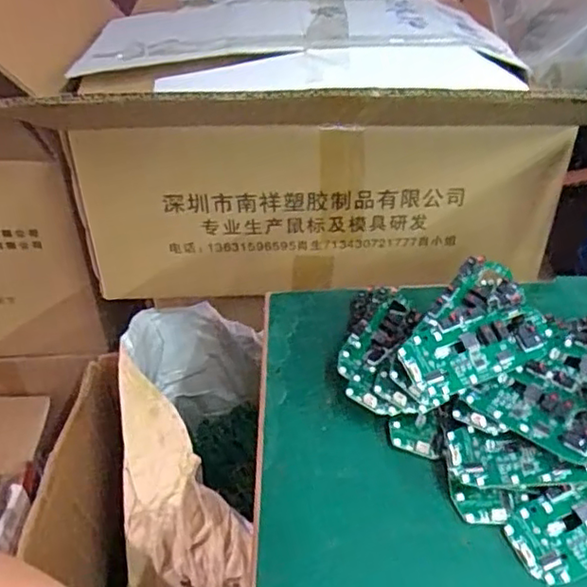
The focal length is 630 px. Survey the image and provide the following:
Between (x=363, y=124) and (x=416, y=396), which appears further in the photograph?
(x=363, y=124)

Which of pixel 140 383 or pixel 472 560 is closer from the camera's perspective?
pixel 472 560

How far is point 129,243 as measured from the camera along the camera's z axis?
2.130 feet

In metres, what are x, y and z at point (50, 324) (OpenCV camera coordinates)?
(-0.308, 0.039, 0.817)

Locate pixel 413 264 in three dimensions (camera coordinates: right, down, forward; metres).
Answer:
(0.131, -0.032, 0.679)

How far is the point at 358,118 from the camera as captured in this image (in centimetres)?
56.5

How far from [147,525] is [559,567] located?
0.410 m

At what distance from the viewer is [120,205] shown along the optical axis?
62.1cm

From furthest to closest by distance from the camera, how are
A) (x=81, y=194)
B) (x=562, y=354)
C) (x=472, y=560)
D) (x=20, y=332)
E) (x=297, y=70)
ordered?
(x=20, y=332), (x=81, y=194), (x=297, y=70), (x=562, y=354), (x=472, y=560)

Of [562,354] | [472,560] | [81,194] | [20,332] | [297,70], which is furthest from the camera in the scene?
[20,332]

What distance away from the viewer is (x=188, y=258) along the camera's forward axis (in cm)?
66.7

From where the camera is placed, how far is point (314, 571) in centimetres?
33.8

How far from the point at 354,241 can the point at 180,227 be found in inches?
7.11

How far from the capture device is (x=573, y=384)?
0.362 m

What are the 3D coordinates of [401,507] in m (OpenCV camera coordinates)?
(0.064, 0.126, 0.367)

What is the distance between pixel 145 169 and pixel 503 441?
0.404 meters

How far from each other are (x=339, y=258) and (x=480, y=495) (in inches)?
13.96

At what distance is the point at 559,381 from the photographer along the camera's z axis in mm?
364

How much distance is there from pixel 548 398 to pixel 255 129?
0.352 meters

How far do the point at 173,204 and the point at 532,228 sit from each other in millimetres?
373

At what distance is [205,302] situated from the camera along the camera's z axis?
2.503ft

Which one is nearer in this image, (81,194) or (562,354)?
(562,354)

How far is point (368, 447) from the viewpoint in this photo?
0.396 metres
